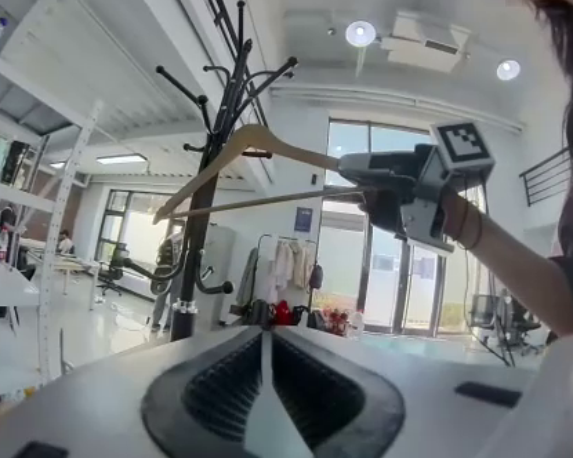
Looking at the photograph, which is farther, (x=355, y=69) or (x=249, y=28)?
(x=355, y=69)

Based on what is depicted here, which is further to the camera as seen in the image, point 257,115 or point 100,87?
point 257,115

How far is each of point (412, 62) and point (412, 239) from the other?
16.878 feet

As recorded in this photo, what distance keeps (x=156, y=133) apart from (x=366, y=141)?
4070 mm

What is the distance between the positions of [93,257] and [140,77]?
4.615m

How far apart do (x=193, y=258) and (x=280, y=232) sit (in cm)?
344.2

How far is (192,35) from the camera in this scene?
44.18 inches

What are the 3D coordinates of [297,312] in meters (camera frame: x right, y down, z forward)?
(0.198, 1.399, 3.372)

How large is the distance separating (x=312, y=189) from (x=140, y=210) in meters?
4.078

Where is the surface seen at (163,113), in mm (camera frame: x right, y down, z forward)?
(-1524, -1458, 2136)

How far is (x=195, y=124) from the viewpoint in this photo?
7.452 ft

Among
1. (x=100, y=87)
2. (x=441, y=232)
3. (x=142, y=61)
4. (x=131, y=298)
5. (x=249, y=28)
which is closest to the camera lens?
(x=441, y=232)

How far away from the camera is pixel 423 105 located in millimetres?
3679

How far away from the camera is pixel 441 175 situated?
208mm

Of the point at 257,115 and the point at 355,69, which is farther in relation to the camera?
the point at 355,69

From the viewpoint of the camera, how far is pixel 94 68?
1249 millimetres

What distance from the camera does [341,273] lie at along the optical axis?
3.863 m

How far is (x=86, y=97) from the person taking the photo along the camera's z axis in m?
1.622

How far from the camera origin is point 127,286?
153.89 inches

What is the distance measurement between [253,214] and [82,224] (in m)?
4.621

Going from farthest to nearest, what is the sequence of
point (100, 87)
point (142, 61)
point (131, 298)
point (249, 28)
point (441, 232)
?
point (131, 298) > point (249, 28) > point (100, 87) > point (142, 61) > point (441, 232)

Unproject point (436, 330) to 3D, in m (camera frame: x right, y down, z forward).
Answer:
(3.069, 2.054, 3.570)

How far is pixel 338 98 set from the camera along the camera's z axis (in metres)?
4.068
